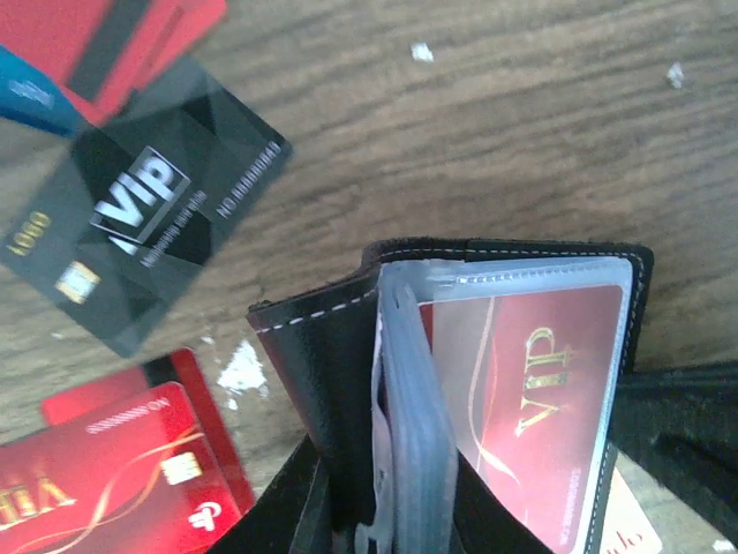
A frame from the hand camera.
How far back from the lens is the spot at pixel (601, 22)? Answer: 13.2 cm.
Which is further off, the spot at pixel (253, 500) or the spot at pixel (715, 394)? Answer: I'd go with the spot at pixel (253, 500).
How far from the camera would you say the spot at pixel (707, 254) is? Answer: It's 13.9 cm away.
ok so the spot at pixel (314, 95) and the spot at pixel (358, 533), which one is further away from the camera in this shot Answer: I'd go with the spot at pixel (314, 95).
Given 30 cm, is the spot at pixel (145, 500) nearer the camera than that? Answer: yes
